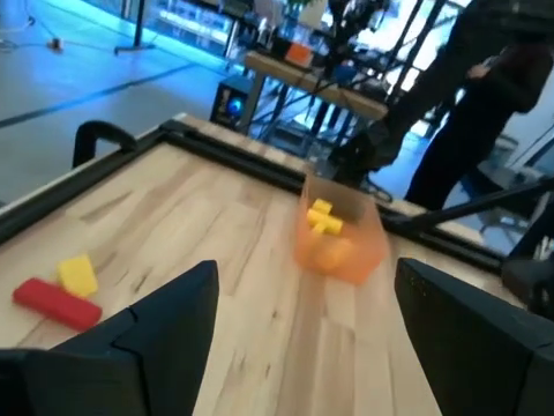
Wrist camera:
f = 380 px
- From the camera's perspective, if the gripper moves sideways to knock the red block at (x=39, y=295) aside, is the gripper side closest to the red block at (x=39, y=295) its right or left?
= left
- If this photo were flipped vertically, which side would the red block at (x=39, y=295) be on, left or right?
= left
